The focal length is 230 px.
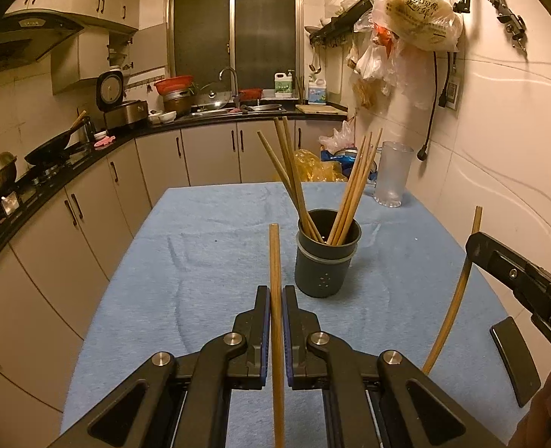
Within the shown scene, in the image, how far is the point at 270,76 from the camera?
172.7cm

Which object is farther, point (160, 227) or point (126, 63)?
point (126, 63)

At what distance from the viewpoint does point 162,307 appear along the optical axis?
295mm

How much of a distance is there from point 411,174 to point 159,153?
1.488 m

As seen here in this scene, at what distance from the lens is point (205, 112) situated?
159.6 cm

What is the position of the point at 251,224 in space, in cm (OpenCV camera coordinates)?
(-4.8, 0.1, 46.8)

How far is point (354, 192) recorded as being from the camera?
0.982 ft

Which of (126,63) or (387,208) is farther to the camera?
(126,63)

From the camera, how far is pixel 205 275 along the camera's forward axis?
352mm

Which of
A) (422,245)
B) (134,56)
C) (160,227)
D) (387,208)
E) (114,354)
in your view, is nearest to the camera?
(114,354)

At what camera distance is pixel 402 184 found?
0.513 m

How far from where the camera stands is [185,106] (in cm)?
156.5

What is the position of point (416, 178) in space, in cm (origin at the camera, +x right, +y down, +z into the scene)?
(52.4, -17.3, 74.6)

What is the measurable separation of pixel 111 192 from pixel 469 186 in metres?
1.600

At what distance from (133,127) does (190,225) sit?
4.279 feet

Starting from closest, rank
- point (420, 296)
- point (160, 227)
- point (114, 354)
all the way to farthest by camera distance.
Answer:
point (114, 354)
point (420, 296)
point (160, 227)

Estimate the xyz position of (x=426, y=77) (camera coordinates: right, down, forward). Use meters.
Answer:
(0.475, -0.470, 0.512)

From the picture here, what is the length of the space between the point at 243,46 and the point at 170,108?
820 mm

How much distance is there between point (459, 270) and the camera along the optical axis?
13.51 inches

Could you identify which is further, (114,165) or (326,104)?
(326,104)

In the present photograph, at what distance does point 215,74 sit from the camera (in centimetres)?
166.2

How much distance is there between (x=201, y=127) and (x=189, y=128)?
0.087m

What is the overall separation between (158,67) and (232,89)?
0.707 meters
